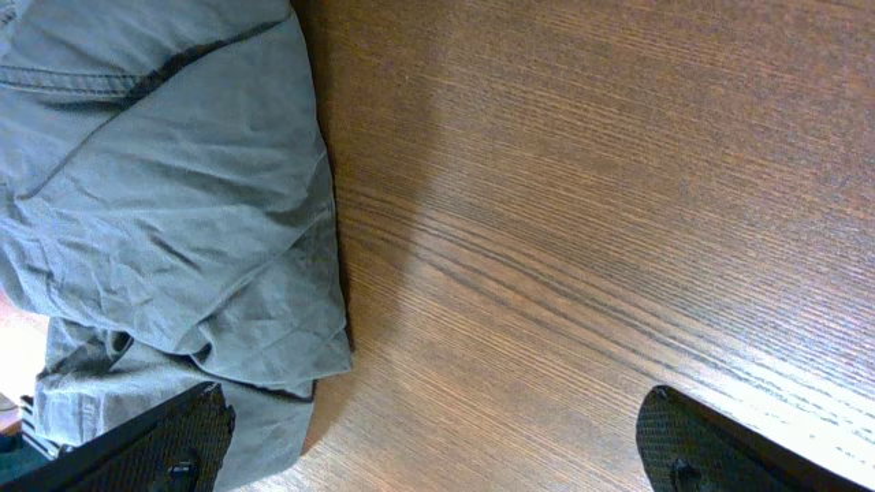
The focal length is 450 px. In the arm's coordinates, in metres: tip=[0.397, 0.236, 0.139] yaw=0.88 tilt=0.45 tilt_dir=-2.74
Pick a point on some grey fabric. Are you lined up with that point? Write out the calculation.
Grey fabric: at (168, 248)
Going straight down, the gripper lands at: (548, 253)
Gap right in the picture ≈ -0.177 m
Gap up in the picture ≈ 0.003 m
Picture right, in the arm's axes = (cos(yaw), sin(yaw)) = (cos(0.88), sin(0.88)) = (0.637, 0.771)
Picture up, in the arm's axes = (-sin(yaw), cos(yaw)) = (-0.771, 0.637)
Move = gap right · picture right + gap up · picture up = -0.177 · (0.637, 0.771) + 0.003 · (-0.771, 0.637) = (-0.115, -0.135) m
Target = tip + move = (0.397, 0.236) + (-0.115, -0.135) = (0.282, 0.101) m
Length of the move = √((-0.115)² + (-0.135)²) = 0.177 m
Lined up (within 0.02 m)? 0.177 ≥ 0.02, so no
